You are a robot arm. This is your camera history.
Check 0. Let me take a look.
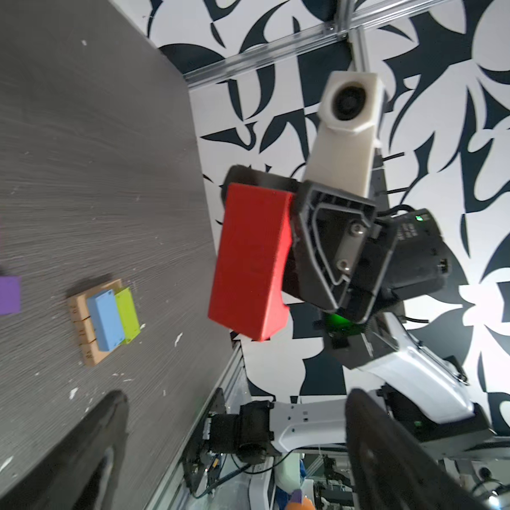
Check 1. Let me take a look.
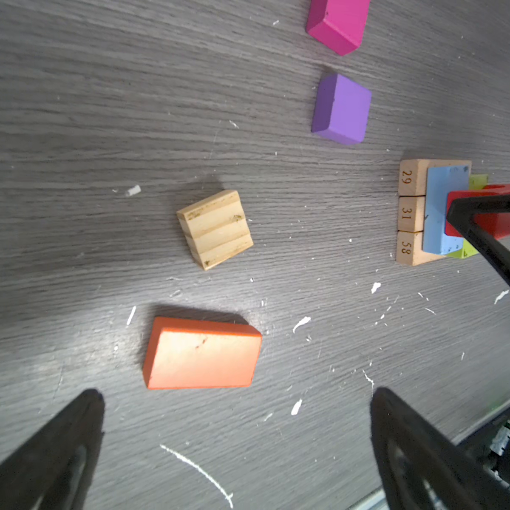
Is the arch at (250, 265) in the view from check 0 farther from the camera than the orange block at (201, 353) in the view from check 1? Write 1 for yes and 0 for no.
0
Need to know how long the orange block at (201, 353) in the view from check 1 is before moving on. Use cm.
6cm
